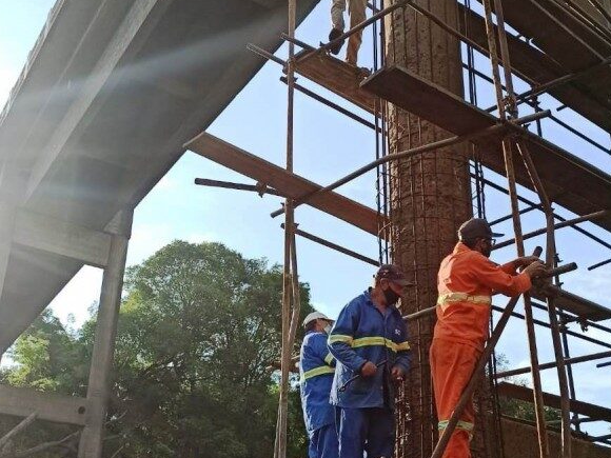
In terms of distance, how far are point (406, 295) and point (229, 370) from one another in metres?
18.8

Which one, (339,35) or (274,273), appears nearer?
(339,35)

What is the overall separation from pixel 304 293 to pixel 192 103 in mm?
14895

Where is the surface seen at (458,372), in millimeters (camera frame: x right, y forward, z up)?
(1056, 5367, -988)

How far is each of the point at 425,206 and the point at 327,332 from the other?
1482mm

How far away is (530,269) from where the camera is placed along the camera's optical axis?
217 inches

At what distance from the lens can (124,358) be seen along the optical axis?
25155mm

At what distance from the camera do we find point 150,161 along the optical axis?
14.5 metres

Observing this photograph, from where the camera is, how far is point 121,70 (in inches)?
483

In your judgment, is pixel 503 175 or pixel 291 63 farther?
pixel 503 175

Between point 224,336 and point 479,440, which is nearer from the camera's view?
point 479,440

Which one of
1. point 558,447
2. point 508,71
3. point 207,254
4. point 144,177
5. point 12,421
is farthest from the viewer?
point 207,254

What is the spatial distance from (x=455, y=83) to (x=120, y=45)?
6224 mm

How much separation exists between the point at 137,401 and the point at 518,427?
18.5m

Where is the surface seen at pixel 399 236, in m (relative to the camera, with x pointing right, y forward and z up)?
(0.89, 7.36, -0.07)

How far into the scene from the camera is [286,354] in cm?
696

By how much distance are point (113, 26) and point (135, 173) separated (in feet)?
10.2

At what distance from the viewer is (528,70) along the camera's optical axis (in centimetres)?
1124

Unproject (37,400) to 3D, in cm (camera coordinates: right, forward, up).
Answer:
(-485, 1440, -311)

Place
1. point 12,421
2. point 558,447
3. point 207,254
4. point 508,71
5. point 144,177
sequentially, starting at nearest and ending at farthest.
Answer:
1. point 508,71
2. point 558,447
3. point 144,177
4. point 12,421
5. point 207,254

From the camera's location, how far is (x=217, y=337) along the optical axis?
25932mm

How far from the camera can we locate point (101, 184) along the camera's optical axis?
15.1 m

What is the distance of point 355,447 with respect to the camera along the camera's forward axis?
5.59 metres
